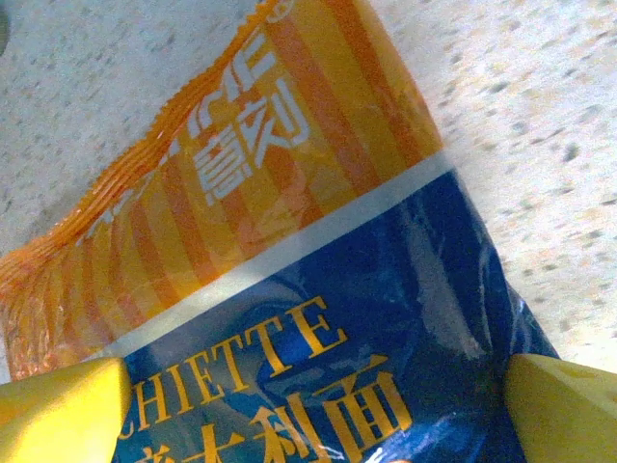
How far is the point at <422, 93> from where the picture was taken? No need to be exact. 11 centimetres.
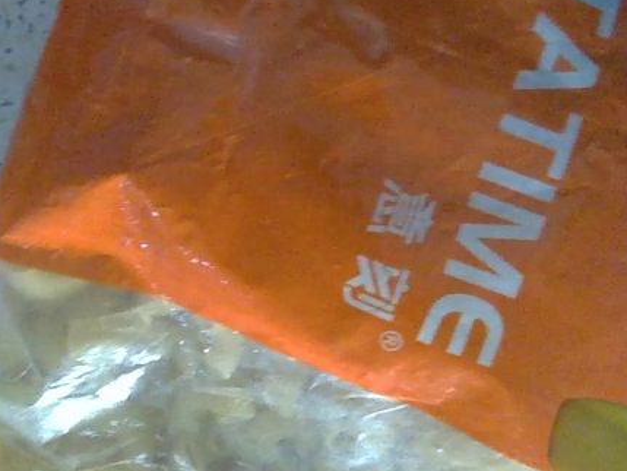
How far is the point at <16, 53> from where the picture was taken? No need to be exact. 15 centimetres.
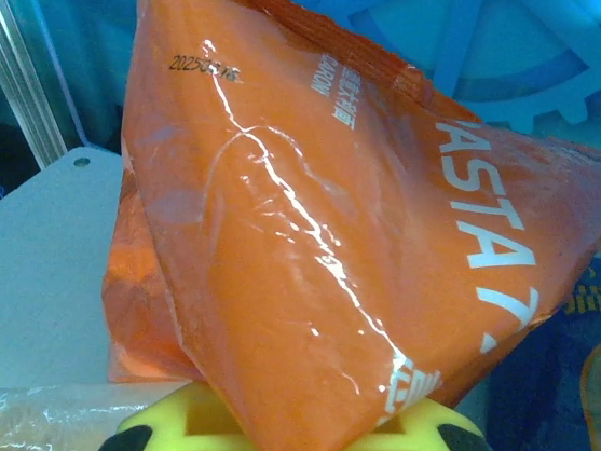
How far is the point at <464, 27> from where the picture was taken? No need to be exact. 32 centimetres.
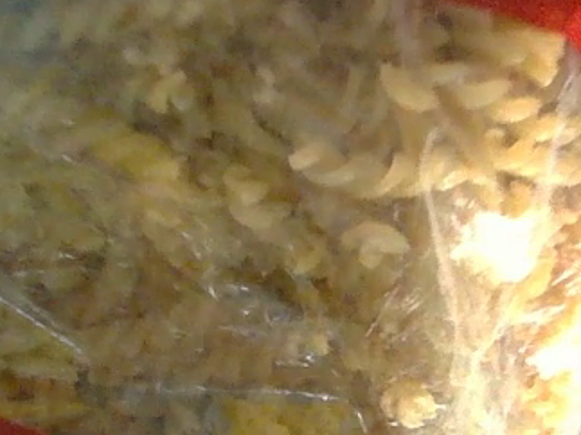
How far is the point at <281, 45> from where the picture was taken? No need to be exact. 10 centimetres.
